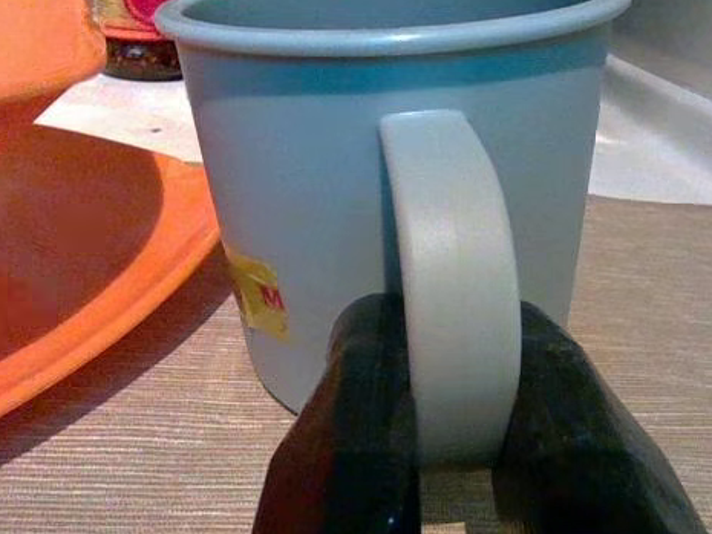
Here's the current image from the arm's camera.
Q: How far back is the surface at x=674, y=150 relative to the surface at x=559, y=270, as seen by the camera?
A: about 22.3 cm
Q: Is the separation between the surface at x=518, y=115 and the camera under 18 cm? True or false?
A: true
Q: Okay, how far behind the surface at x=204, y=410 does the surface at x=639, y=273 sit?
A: about 7.3 cm
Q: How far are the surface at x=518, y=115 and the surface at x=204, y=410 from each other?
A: about 8.5 cm
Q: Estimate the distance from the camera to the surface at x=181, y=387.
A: about 13.5 cm
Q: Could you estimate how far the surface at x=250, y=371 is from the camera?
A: about 14.2 cm
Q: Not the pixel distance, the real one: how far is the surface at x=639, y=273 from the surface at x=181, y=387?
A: about 15.2 cm
